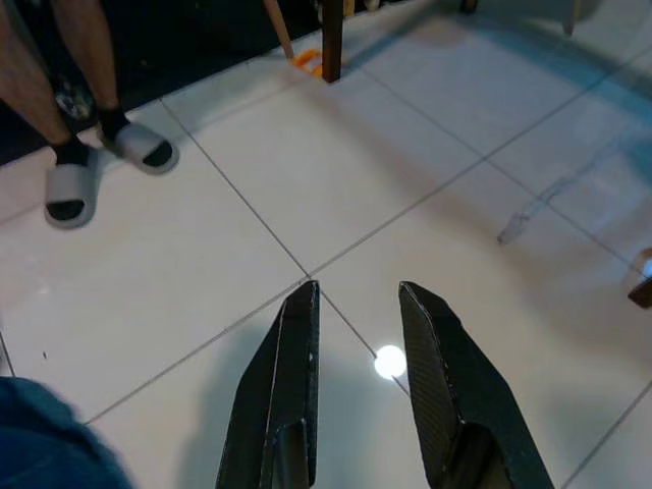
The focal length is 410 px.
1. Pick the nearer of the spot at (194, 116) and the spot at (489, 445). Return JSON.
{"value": "spot at (489, 445)"}
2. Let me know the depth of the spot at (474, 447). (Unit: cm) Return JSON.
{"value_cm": 6.9}
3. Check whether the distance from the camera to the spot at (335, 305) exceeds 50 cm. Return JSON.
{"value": true}
